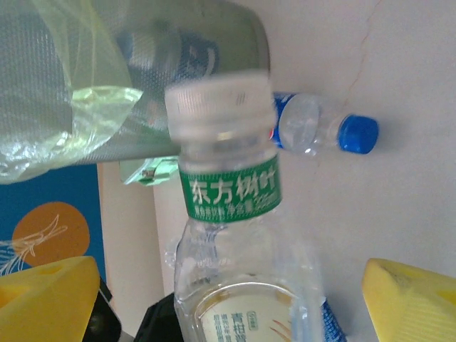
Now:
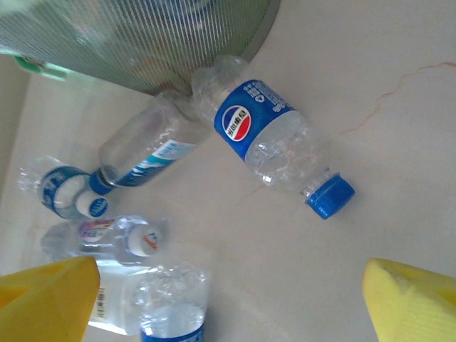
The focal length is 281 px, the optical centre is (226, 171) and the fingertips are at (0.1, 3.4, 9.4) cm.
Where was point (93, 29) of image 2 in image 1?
[159, 120]
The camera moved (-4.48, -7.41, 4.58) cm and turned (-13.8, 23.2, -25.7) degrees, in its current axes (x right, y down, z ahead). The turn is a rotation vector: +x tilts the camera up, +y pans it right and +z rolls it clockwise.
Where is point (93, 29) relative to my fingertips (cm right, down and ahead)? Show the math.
Same point in image 1: (159, 120)
Lens distortion: small
With the camera's turn undone = (159, 120) rotated by (13.8, -23.2, 25.7) degrees = (66, -34)
Shift in y = -34 - 29 = -63 px
Pixels from centre = -34 - 171 = -205 px
Depth = (focal length * move down - pixels from centre * move ahead) / shift = (281 * (-7.41) - (-205) * 4.58) / (-63) = (-2082.21 - (-938.9)) / (-63) = -1143.31 / (-63) = 18.1 cm
Right of the camera = (x - centre x) * depth / focal length = (93 - 226) * 18.1 / 281 = -8.6 cm
Down from the camera = (y - centre y) * depth / focal length = (29 - 171) * 18.1 / 281 = -9.1 cm
Offset = (right, down, depth) - fingertips = (-8.6, -9.1, 18.1) - (0.1, 3.4, 9.4) = (-8.7, -12.5, 8.7) cm
Would closing now pinch that exact spot? no
